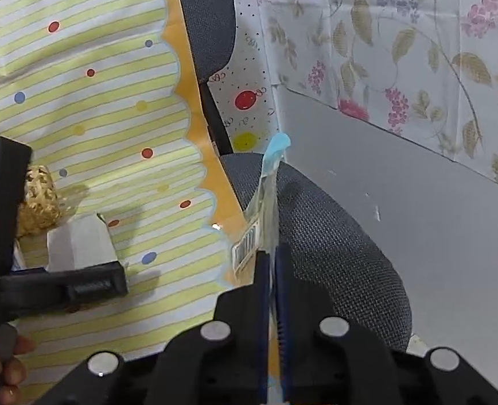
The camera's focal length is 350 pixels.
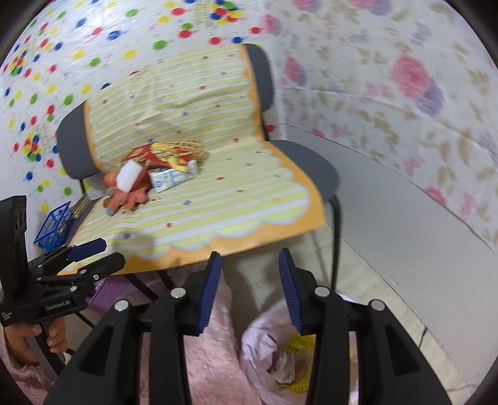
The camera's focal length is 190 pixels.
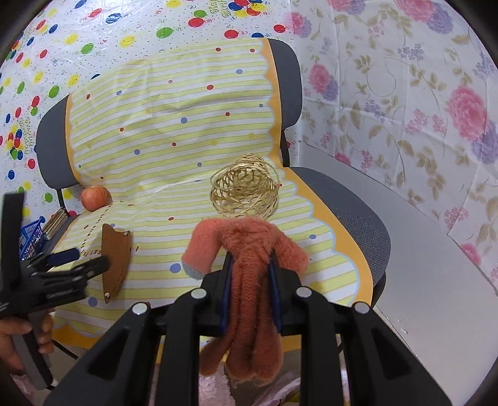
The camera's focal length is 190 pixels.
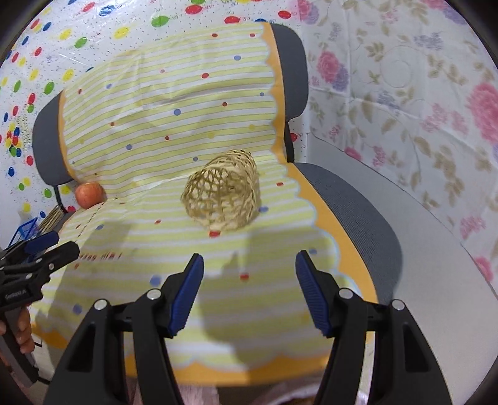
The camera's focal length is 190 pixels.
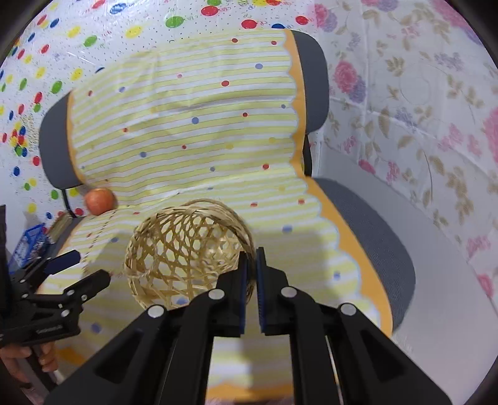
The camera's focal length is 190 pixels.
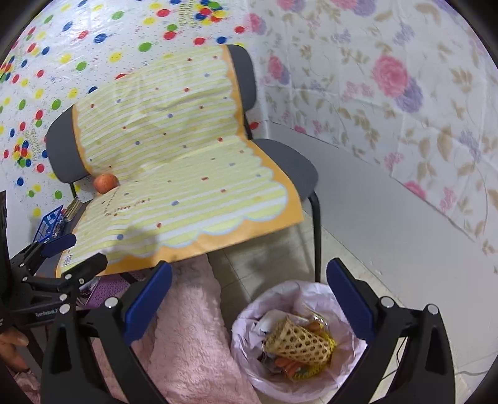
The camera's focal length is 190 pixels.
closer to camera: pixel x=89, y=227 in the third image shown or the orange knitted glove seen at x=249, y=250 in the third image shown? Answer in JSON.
{"value": "orange knitted glove seen at x=249, y=250 in the third image shown"}

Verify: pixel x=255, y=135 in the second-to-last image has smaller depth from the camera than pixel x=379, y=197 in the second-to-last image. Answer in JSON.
{"value": true}

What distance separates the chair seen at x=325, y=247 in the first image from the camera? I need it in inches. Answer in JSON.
{"value_in": 9.6}

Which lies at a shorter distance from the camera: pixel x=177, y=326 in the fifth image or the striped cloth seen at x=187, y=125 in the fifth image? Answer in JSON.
{"value": "pixel x=177, y=326 in the fifth image"}

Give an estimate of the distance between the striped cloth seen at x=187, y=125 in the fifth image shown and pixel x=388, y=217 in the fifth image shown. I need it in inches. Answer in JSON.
{"value_in": 22.7}

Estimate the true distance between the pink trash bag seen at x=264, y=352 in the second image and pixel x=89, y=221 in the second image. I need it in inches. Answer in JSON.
{"value_in": 21.5}

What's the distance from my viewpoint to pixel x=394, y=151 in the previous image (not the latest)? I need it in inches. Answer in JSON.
{"value_in": 14.7}

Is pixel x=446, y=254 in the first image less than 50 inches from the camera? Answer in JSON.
{"value": true}

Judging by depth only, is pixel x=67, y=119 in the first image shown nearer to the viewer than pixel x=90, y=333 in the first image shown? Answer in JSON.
{"value": false}

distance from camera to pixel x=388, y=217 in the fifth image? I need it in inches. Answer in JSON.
{"value_in": 17.9}

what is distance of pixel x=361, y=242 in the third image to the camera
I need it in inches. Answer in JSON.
{"value_in": 8.5}

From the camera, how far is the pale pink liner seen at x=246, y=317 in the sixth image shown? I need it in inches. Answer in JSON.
{"value_in": 14.0}

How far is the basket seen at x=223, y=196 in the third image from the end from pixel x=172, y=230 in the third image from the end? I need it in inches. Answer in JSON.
{"value_in": 3.9}

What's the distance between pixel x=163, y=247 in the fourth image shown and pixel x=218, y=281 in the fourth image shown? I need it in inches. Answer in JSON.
{"value_in": 3.7}

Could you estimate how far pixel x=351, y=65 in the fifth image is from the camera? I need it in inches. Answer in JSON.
{"value_in": 15.1}

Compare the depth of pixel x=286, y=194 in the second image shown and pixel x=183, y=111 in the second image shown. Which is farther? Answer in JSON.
{"value": "pixel x=183, y=111 in the second image shown"}

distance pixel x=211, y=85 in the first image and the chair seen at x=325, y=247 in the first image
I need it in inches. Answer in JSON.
{"value_in": 21.0}

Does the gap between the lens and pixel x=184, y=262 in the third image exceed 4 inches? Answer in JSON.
{"value": true}

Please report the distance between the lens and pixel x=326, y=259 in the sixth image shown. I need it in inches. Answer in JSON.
{"value_in": 28.7}

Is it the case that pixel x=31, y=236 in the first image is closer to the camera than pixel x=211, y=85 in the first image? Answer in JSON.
{"value": true}

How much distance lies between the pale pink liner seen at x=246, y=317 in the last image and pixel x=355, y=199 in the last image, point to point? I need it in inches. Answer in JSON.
{"value_in": 20.4}

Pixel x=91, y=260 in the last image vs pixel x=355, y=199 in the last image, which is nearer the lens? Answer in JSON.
{"value": "pixel x=91, y=260 in the last image"}

